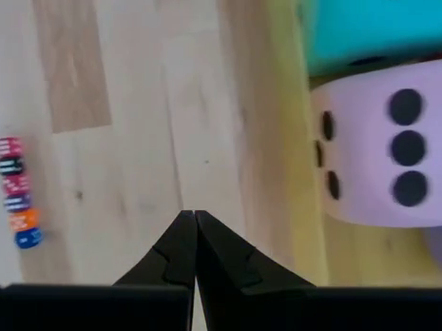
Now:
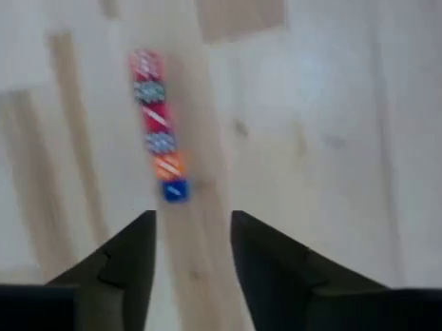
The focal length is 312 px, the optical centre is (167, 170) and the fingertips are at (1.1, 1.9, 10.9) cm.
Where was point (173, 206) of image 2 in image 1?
[29, 252]
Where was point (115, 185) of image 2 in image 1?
out of view
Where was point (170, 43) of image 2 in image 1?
[29, 131]
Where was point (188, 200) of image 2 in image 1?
[40, 247]
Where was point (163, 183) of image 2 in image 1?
[18, 234]
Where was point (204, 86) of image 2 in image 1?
[53, 163]
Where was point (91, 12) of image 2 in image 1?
out of view
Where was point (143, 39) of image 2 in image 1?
[9, 126]
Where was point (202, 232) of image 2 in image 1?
[52, 272]
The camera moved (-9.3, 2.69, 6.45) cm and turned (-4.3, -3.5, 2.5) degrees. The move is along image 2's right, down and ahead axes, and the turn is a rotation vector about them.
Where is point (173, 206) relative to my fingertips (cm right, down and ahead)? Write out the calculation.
In image 1: (29, 252)
Lens distortion: small
Without the rotation = (29, 252) rotated by (4.3, 3.5, -2.5) degrees = (56, 231)
Shift in x = 56 - 173 = -117 px
Pixels from centre = 56 - 167 = -111 px
Depth = (focal length · move right - pixels from centre · move ahead) / shift = (312 · (-9.3) - (-111) · 6.45) / (-117) = (-2901.6 - (-715.95)) / (-117) = -2185.65 / (-117) = 18.7 cm
Right of the camera = (x - centre x) · depth / focal length = (173 - 167) · 18.7 / 312 = 0.4 cm
Down from the camera = (y - centre y) · depth / focal length = (206 - 170) · 18.7 / 312 = 2.2 cm
From the fingertips = (right, down, depth) - fingertips = (0.4, 2.2, 18.7) - (1.1, 1.9, 10.9) = (-0.7, 0.3, 7.8) cm
Would closing now pinch that exact spot? no
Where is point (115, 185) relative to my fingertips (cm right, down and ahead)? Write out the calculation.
In image 1: out of view, so can't triangulate
Depth ≈ 18.8 cm
Right of the camera = (x - centre x) · depth / focal length = (115 - 167) · 18.8 / 312 = -3.1 cm
Down from the camera = (y - centre y) · depth / focal length = (185 - 170) · 18.8 / 312 = 0.9 cm
From the fingertips = (right, down, depth) - fingertips = (-3.1, 0.9, 18.8) - (1.1, 1.9, 10.9) = (-4.2, -1.0, 7.9) cm
Would closing now pinch that exact spot? no
